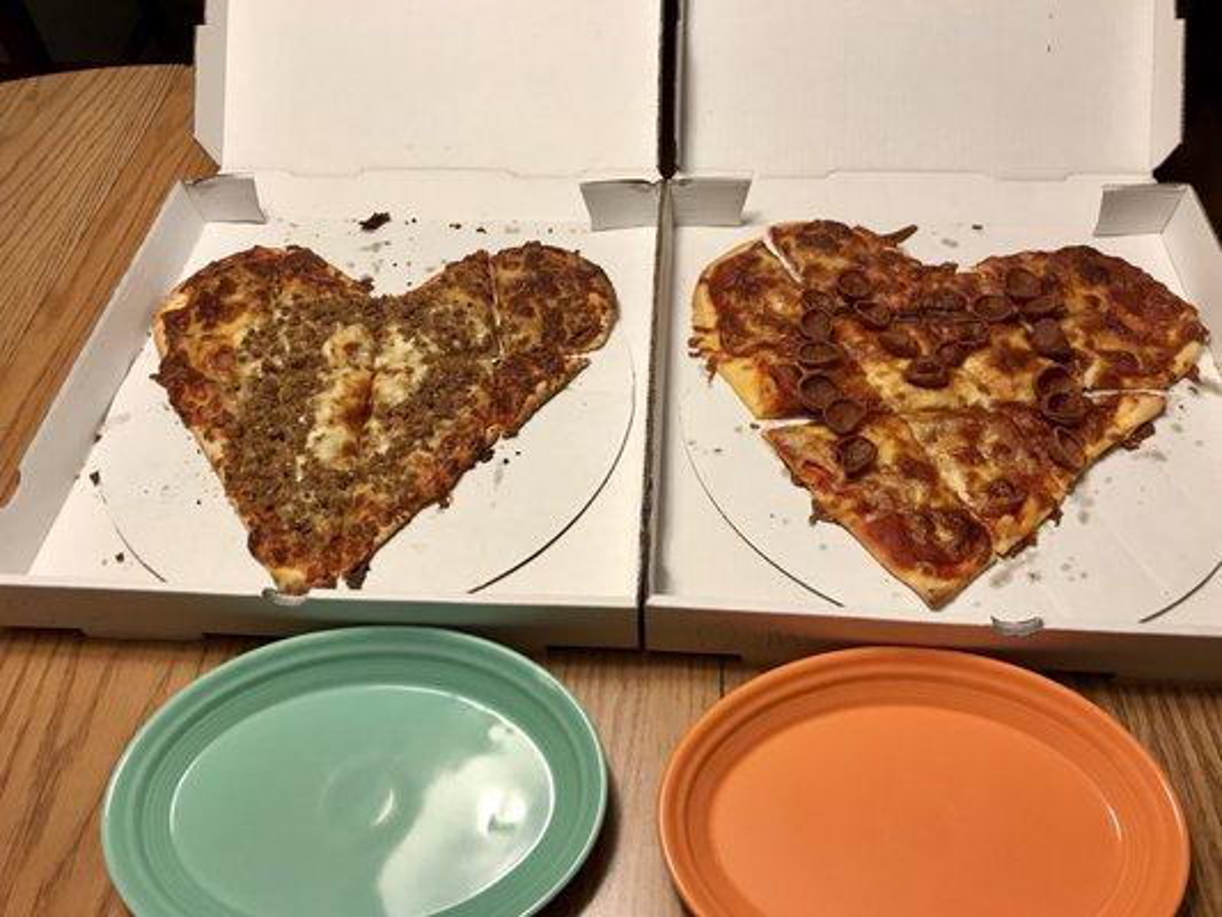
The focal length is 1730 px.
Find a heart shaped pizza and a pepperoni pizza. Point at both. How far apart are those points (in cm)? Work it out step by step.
Heart shaped pizza: at (365, 386), depth: about 123.6 cm
Pepperoni pizza: at (938, 381), depth: about 122.2 cm
Difference in the image plane: about 40.7 cm
Depth difference = 123.6 - 122.2 = 1.4 cm
Distance = sqrt(difference in the image plane^2 + depth difference^2) = sqrt(40.7^2 + 1.4^2) = 40.7 cm
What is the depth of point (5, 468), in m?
1.225
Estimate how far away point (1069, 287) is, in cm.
127.9
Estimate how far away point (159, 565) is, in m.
1.143
